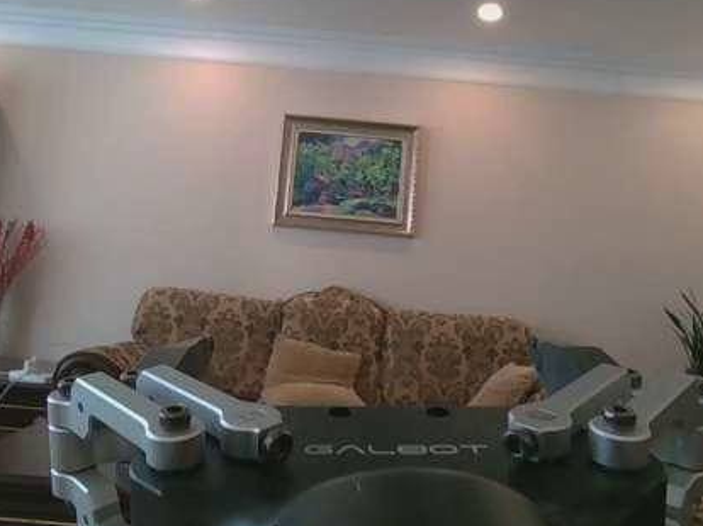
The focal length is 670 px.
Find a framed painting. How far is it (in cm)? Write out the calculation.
Position in the image: (350, 173)
Opposite edges: (280, 170), (417, 182)
Span in the image = √((417 - 280)² + (182 - 170)²) = 138 px
Real span ≈ 78.1 cm
Depth = focal length × real span / span in the image = 670 × 78.1 / 138 = 379.2 cm
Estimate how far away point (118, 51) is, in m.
3.892
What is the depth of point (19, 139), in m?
3.786
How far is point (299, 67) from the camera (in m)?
3.906
